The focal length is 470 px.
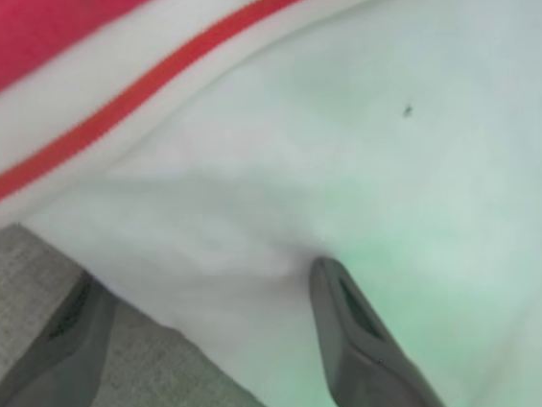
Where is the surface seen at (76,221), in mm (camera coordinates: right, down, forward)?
(-37, 3, 86)

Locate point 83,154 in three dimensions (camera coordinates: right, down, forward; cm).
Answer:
(-3.4, -0.9, 8.3)

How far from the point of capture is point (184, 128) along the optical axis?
0.089 m

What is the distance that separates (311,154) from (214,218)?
0.077ft

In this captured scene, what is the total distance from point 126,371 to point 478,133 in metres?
0.097

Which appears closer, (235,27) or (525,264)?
(235,27)

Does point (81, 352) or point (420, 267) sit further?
point (420, 267)

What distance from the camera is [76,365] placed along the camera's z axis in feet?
0.251

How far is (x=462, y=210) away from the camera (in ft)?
0.370

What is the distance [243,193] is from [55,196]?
3.6 cm

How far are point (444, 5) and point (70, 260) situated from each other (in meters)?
0.096

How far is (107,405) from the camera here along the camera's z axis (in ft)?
0.365

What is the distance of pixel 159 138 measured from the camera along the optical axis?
88mm

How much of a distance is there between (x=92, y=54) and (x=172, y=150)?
0.023 m

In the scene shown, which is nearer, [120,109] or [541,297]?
[120,109]

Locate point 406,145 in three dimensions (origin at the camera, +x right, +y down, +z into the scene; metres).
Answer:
(0.028, -0.012, 0.106)

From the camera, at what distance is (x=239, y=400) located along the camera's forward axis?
121 mm

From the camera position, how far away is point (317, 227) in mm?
103

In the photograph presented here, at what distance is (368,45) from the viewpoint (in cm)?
10.0

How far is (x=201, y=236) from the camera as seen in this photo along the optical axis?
0.312 feet
